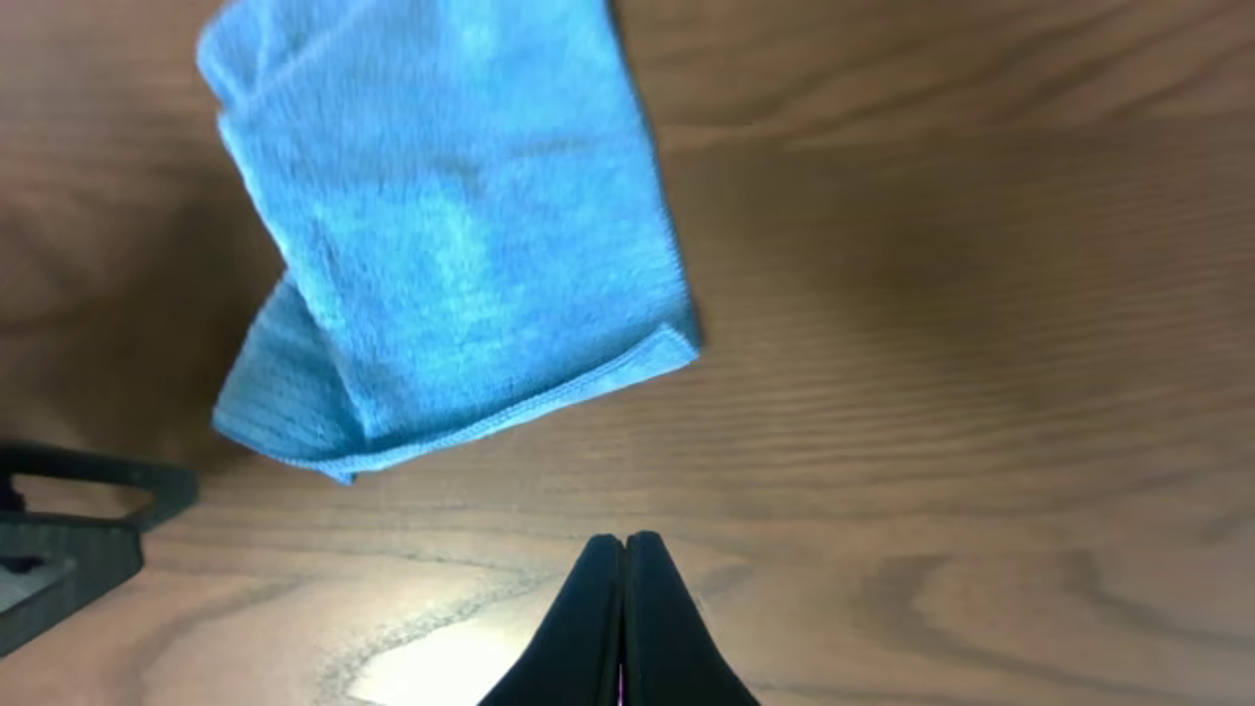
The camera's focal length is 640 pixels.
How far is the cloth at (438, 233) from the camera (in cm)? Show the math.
Physical size ~ 16.4 cm
Edges: (275, 241), (669, 223)
Size in pixels = sqrt((669 - 275)**2 + (241 - 223)**2) = 394 px
Distance = focal length * physical size / size in pixels = 640 * 16.4 / 394 = 26.6 cm
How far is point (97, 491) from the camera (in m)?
0.26
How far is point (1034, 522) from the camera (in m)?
0.26
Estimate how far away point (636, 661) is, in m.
0.07
